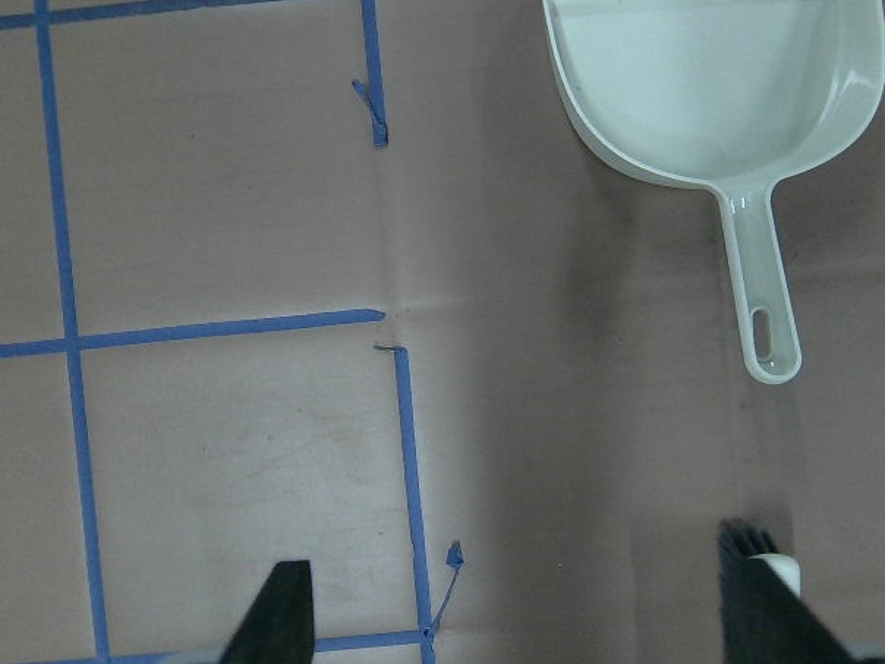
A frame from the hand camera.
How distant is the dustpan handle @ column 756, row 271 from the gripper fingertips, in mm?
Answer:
323 mm
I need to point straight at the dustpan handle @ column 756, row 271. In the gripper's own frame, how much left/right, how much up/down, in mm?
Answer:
right: 162 mm; up: 63 mm
